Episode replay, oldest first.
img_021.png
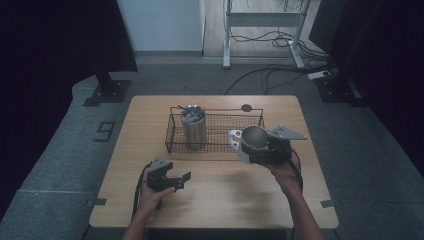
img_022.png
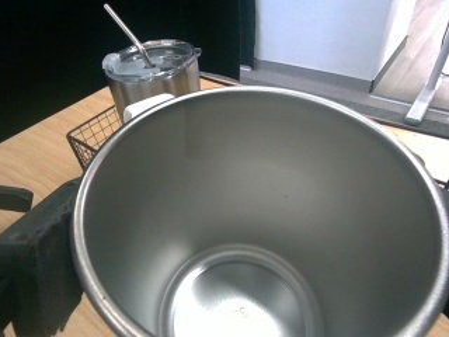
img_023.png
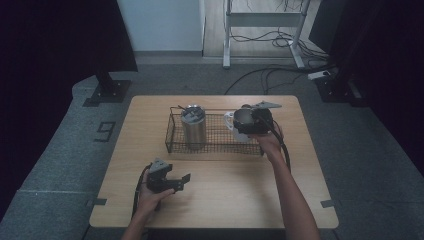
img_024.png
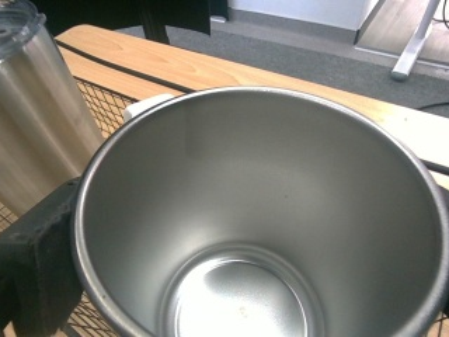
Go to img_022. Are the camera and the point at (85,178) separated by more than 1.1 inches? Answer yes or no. yes
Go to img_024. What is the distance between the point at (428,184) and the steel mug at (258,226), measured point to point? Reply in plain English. The distance from the point at (428,184) to the steel mug at (258,226) is 2.2 inches.
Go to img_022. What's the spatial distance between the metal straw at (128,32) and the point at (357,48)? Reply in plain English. A straight line from the metal straw at (128,32) to the point at (357,48) would be 66.2 inches long.
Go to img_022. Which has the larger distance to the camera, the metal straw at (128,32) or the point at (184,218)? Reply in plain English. Given the metal straw at (128,32) and the point at (184,218), the farther one from the lens is the metal straw at (128,32).
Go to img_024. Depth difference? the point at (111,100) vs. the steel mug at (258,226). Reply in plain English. Relative to the steel mug at (258,226), the point at (111,100) is further back by 10.7 inches.
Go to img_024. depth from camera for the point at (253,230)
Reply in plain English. The point at (253,230) sits 4.5 inches from the camera.
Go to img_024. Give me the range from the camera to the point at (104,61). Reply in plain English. The range from the camera to the point at (104,61) is 17.8 inches.
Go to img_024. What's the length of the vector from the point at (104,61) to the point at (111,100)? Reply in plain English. The segment joining the point at (104,61) and the point at (111,100) has a length of 4.2 inches.
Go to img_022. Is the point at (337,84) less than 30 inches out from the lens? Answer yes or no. no
